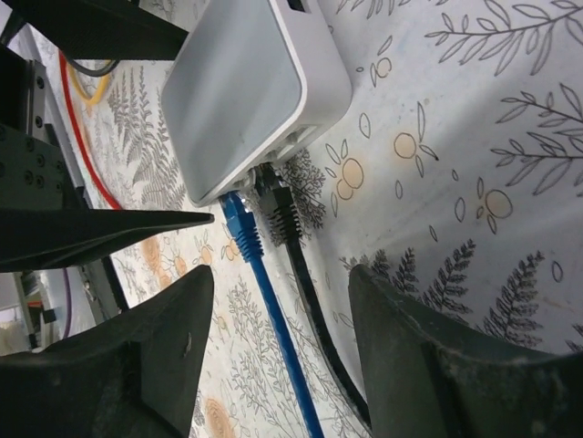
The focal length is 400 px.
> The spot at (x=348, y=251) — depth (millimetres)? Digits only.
154
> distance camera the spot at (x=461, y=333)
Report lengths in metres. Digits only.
0.08
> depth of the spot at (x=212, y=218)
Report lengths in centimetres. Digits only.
19
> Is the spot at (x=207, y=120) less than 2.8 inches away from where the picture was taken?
Nope
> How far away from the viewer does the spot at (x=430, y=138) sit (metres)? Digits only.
0.12
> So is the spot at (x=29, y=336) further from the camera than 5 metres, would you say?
Nope
